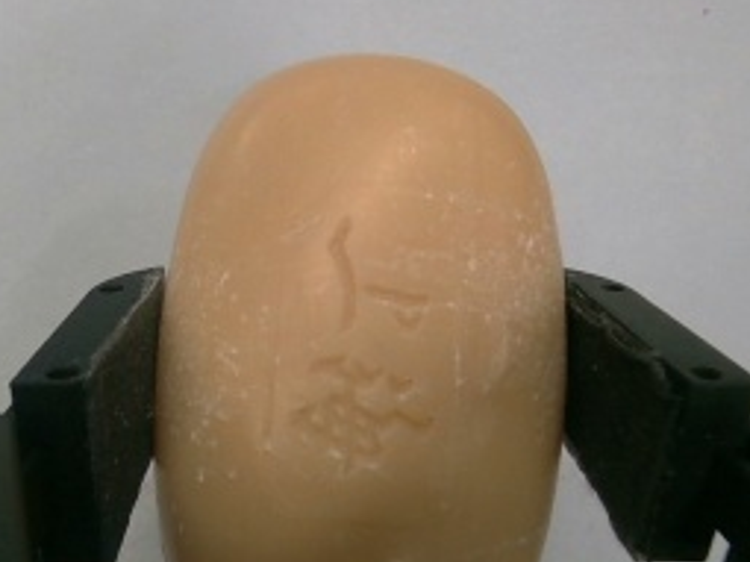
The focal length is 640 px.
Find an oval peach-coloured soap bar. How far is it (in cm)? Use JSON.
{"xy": [363, 336], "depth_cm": 7.6}
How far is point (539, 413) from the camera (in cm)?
8.4
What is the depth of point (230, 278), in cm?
8.1
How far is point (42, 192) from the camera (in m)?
0.155
